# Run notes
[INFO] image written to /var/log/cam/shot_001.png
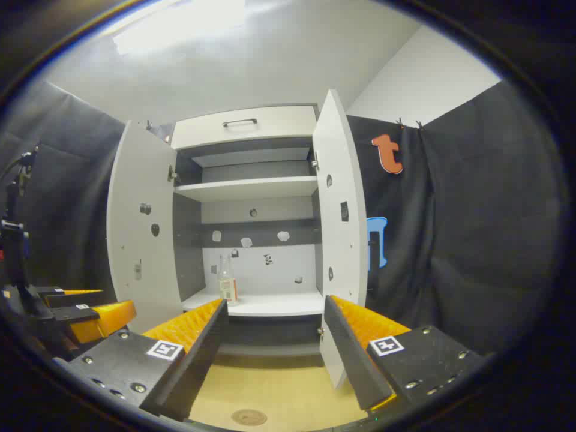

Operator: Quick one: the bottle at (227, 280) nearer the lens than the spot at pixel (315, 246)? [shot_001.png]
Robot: yes
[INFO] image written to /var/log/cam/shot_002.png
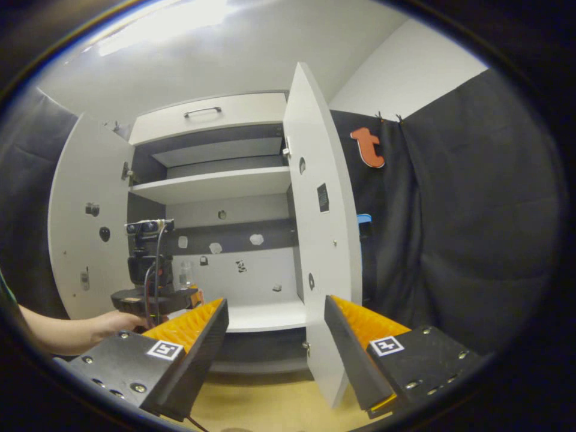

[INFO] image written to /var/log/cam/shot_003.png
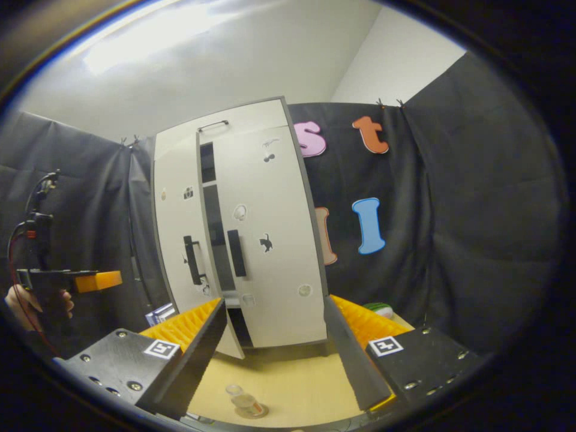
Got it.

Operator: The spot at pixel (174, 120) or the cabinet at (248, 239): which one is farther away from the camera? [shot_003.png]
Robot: The farther one is the spot at pixel (174, 120).
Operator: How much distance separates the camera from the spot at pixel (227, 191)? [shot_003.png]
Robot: About 55.9 cm from the camera.
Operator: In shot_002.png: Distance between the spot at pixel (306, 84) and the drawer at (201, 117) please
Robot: ~35.8 cm
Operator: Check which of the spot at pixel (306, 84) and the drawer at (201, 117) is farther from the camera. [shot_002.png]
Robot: The more distant is the drawer at (201, 117).
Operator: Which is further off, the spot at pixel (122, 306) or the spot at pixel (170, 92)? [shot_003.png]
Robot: the spot at pixel (170, 92)
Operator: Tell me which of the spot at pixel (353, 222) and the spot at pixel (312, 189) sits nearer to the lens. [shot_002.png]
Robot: Going with the spot at pixel (353, 222).
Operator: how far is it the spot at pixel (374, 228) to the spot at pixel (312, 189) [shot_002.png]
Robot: 69.2 cm or so.
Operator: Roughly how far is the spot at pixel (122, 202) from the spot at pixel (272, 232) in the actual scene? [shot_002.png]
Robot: My estimate is 52.0 cm.
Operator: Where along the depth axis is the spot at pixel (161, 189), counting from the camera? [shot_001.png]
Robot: I'd say 45.6 cm.
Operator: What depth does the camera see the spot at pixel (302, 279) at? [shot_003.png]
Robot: Roughly 54.0 cm.
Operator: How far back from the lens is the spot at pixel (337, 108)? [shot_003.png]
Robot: Depth: 92.7 cm.
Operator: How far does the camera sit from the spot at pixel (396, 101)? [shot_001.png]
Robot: 117.1 cm or so.
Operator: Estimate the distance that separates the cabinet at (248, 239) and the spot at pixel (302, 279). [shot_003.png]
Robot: About 20.9 cm.
